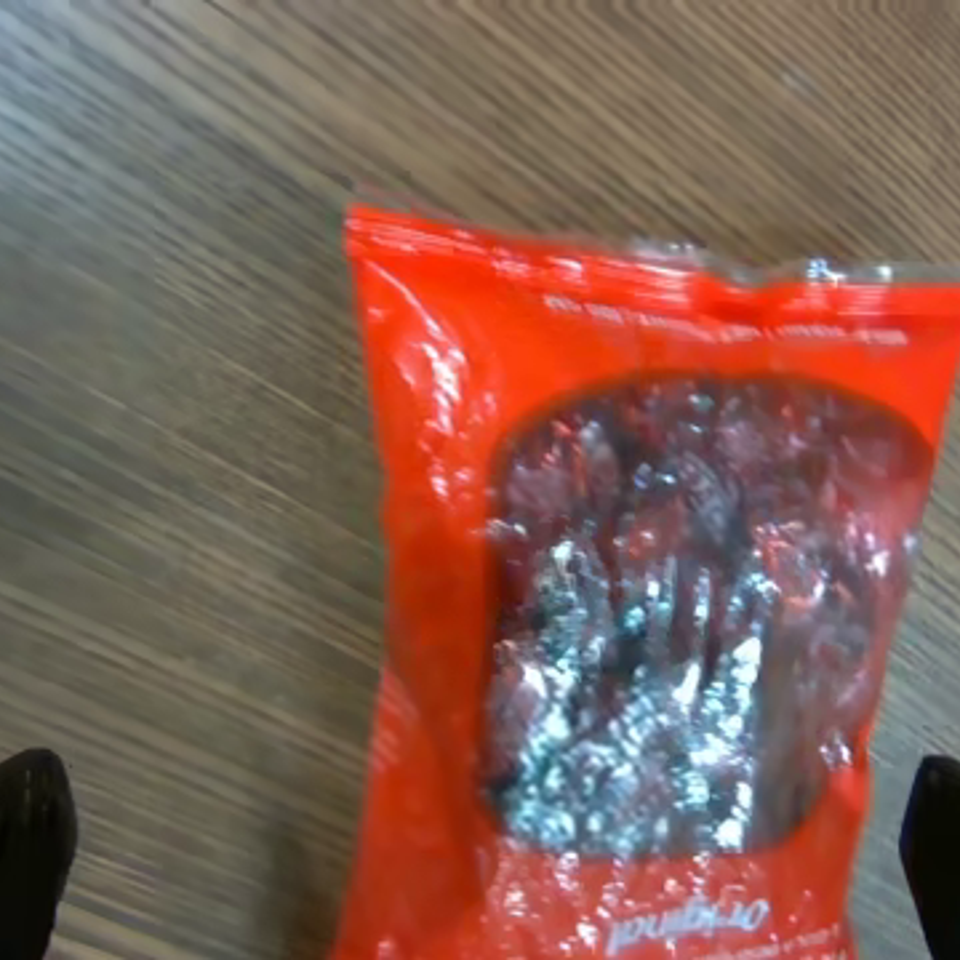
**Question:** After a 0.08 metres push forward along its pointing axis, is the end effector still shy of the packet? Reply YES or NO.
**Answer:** NO

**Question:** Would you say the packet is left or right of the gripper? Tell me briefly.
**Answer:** Looks like right.

